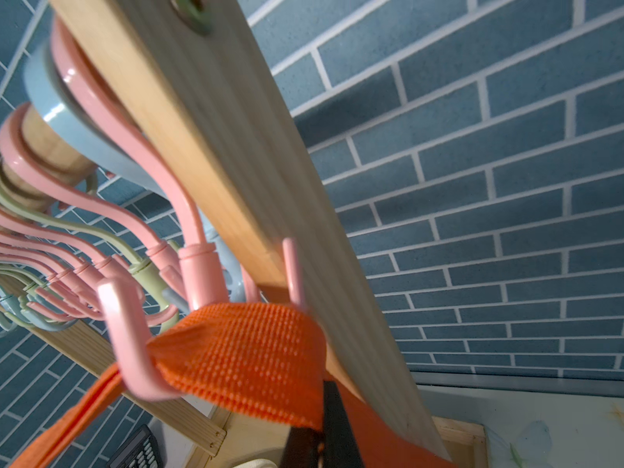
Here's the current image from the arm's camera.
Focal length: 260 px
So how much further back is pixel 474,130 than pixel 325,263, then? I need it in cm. I'd say 14.9 centimeters.
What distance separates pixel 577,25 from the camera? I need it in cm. I'd estimate 19.7 centimeters.
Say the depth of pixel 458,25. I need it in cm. Its depth is about 21.6 centimeters.
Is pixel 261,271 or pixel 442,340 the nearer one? Pixel 261,271 is in front.
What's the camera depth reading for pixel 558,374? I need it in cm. 41.1 centimeters from the camera.
